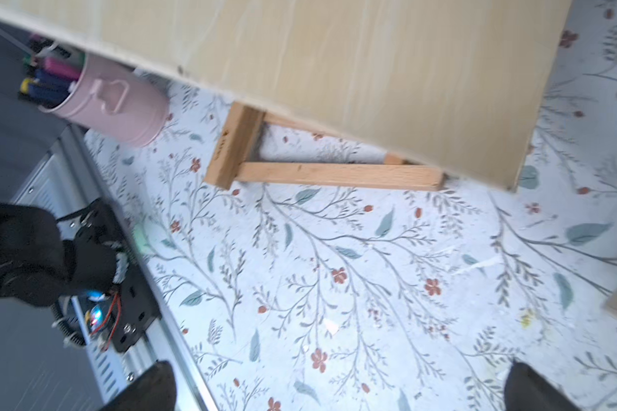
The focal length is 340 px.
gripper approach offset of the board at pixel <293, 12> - 7 centimetres.
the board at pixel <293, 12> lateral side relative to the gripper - Left.
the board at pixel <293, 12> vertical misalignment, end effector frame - 9 centimetres up.
